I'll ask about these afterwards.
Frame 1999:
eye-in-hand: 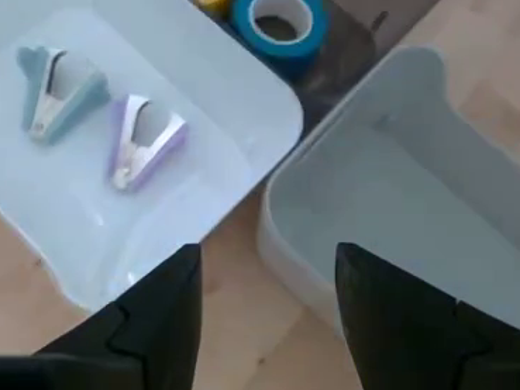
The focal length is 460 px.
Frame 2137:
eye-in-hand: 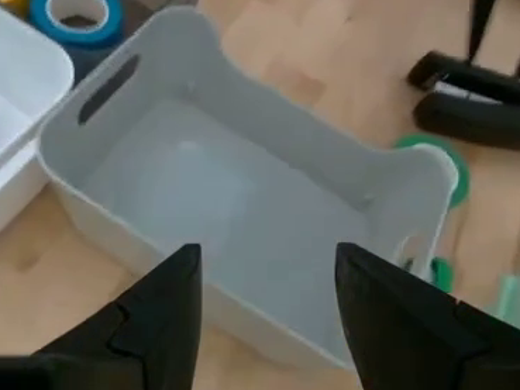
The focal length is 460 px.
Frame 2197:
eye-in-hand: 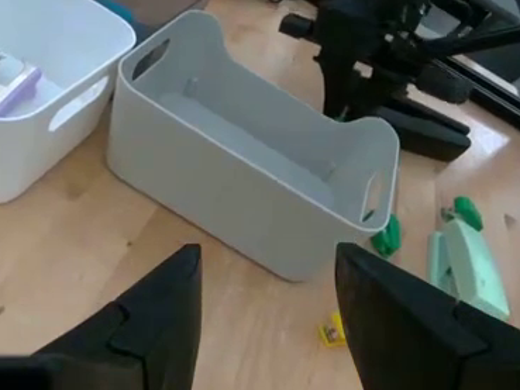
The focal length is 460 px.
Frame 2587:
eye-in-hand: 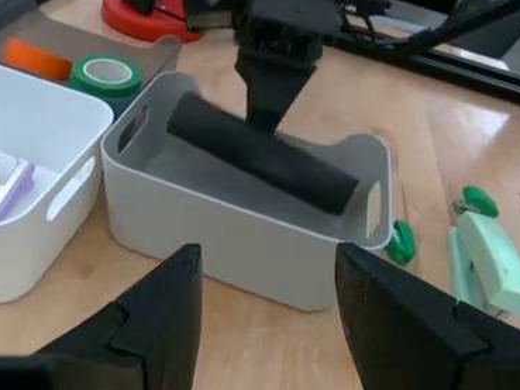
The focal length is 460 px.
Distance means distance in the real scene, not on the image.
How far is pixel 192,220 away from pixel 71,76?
~20.4 cm.
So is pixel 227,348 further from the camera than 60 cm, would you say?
No.
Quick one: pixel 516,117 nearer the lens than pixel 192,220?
No.
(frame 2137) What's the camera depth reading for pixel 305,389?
~27.2 cm.
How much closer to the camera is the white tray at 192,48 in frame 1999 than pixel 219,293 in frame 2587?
7.4 cm.
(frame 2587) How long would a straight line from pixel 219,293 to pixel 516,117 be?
~56.8 cm.
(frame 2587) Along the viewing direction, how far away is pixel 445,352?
~6.4 cm.
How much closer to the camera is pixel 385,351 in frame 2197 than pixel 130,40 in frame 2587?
49.0 cm.
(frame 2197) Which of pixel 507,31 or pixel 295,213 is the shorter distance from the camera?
Pixel 295,213.
